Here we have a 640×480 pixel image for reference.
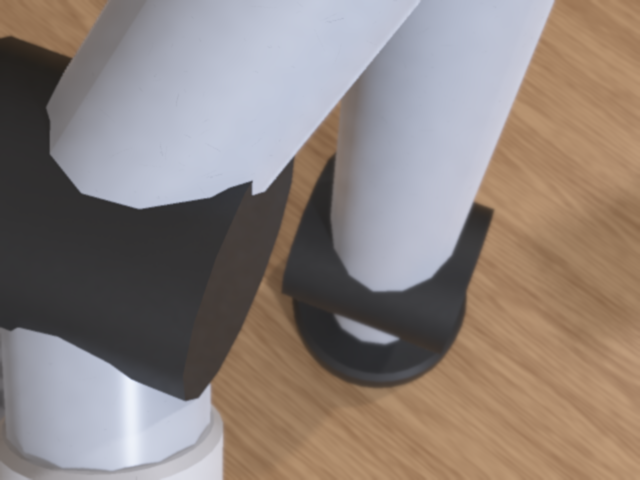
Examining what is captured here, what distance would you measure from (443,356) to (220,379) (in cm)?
14.6

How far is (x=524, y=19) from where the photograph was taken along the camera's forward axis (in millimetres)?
296

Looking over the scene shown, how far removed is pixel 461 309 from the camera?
2.070ft

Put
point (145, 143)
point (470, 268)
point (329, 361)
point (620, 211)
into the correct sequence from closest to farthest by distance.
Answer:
point (145, 143)
point (470, 268)
point (329, 361)
point (620, 211)

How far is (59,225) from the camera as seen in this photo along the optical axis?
26.6 centimetres

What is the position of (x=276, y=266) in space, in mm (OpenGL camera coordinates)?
(-30, -18, -676)

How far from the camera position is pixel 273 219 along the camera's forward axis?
323 mm

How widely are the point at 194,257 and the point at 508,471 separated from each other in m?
0.427

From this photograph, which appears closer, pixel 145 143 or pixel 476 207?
pixel 145 143

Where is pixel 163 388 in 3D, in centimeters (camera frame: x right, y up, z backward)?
(-4.5, -4.3, -28.8)

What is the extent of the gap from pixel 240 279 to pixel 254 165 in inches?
2.06

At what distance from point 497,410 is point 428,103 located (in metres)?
0.356

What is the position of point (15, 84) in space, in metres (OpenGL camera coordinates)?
(-0.086, 0.044, -0.280)

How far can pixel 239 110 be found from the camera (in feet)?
0.809

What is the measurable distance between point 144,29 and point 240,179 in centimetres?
4.7

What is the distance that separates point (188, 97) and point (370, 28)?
0.048m

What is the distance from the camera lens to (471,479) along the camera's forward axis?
0.632m

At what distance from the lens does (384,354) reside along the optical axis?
0.622 m

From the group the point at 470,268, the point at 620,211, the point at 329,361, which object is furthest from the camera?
the point at 620,211

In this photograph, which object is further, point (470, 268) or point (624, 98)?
point (624, 98)

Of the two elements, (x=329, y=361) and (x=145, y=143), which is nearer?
(x=145, y=143)

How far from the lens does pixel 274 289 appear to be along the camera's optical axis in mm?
671

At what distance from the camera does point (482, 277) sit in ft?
2.208
